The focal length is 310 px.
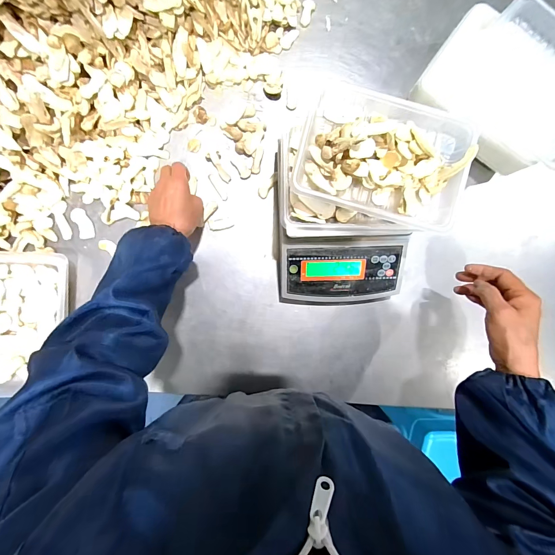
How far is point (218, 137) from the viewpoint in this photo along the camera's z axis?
50.9cm

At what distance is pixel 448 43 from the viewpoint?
456 mm

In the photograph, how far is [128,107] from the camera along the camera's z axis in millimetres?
465

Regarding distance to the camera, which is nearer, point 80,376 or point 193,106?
point 80,376

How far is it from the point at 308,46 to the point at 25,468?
63.5cm

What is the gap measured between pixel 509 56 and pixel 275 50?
353 mm

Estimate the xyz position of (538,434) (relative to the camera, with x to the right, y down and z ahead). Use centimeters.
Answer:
(25.6, 15.5, 30.1)

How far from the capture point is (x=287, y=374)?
526 mm

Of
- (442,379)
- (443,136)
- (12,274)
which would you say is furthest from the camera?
(442,379)

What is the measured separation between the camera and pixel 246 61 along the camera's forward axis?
49.4 cm

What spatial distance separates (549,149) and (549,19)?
169 mm

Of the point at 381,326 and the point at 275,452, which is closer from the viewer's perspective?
the point at 275,452

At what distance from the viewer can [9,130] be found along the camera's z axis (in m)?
0.42

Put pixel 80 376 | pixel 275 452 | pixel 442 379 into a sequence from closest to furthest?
1. pixel 275 452
2. pixel 80 376
3. pixel 442 379

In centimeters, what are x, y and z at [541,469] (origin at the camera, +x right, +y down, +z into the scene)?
(25.9, 18.8, 30.1)

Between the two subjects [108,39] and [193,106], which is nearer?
[108,39]

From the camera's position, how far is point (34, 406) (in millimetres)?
258

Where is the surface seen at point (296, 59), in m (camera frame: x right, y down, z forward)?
(0.032, -0.363, 0.511)

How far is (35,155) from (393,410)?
1079mm

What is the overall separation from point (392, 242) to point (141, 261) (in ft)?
1.13

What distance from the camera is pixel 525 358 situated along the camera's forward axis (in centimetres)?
33.5

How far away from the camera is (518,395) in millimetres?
327

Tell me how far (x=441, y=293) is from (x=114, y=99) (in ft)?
1.98
